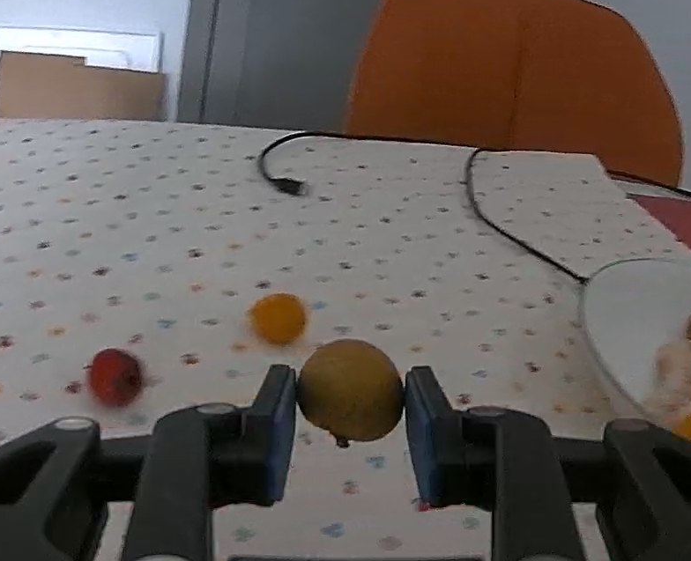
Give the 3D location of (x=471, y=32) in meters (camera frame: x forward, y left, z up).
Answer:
(0.757, -0.155, 0.303)

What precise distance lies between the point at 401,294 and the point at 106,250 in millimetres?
171

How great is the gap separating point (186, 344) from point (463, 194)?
287mm

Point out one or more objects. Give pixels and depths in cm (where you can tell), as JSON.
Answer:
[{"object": "brownish-yellow round fruit", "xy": [349, 387], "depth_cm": 14.5}, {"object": "orange chair", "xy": [516, 70], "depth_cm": 80.5}, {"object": "small red fruit", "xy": [115, 376], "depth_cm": 25.5}, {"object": "small orange fruit", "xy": [278, 316], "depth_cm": 31.6}, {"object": "black cable", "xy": [500, 230]}]

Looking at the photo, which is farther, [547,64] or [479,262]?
[547,64]

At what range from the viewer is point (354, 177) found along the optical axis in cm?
50.3

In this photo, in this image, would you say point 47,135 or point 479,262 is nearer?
point 479,262

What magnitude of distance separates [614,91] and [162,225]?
668mm

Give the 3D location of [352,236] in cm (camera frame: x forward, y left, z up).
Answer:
(42.5, -0.4, 2.8)

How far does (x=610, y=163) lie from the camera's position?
32.56 inches

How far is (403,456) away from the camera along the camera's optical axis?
0.272 m

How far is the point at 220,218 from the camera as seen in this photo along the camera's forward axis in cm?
41.0

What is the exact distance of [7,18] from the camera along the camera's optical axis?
1.442 metres

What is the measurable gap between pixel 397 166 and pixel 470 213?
8.4 cm

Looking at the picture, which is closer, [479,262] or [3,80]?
[479,262]

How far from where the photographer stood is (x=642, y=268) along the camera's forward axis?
384 mm

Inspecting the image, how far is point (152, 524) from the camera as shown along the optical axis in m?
0.071

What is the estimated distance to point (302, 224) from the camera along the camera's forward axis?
427mm
